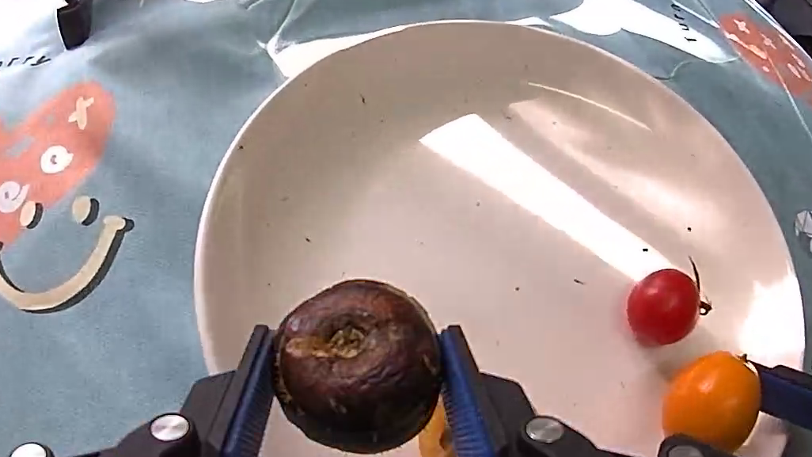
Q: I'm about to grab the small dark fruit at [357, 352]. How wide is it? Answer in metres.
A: Approximately 0.038 meters.
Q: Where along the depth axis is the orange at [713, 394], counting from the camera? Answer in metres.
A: It's roughly 0.118 meters from the lens.
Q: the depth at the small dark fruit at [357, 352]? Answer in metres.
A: Maybe 0.105 meters.
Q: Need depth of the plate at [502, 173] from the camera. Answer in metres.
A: Roughly 0.214 meters from the viewpoint.
